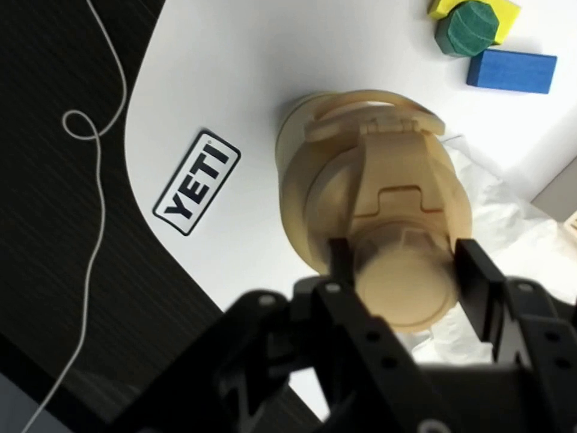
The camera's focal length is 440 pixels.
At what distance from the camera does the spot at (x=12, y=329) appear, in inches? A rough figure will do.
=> 57 in.
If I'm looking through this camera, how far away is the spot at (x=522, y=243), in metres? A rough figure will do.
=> 0.35 m.
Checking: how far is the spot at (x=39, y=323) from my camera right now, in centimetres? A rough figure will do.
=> 144 cm.
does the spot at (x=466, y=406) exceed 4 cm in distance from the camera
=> Yes.
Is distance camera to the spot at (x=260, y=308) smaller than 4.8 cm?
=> No.
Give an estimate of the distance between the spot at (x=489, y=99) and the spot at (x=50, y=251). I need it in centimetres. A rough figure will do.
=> 133 cm.
